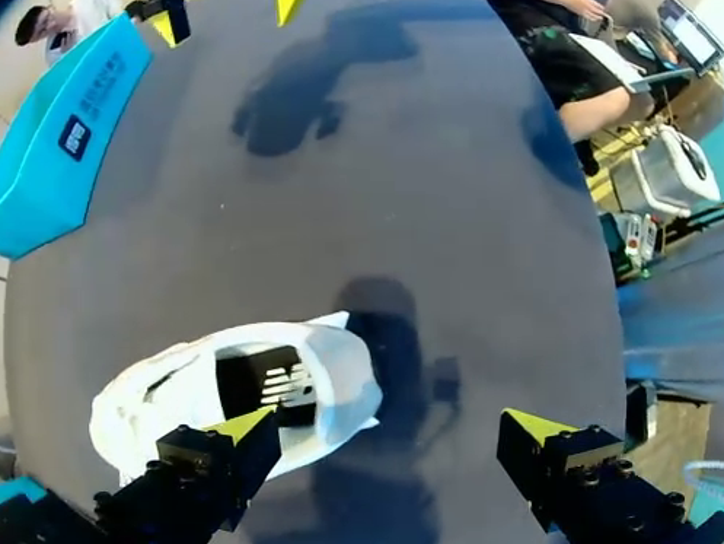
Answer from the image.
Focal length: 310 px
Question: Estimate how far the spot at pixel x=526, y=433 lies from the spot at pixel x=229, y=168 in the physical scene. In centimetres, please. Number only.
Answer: 33.1

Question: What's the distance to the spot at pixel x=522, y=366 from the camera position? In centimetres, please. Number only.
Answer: 23.5

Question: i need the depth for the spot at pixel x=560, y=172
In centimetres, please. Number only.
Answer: 28.4

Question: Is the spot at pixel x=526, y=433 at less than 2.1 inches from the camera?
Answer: No

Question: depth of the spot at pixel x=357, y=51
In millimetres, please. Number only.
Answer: 337

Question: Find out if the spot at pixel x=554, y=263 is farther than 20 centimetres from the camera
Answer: Yes

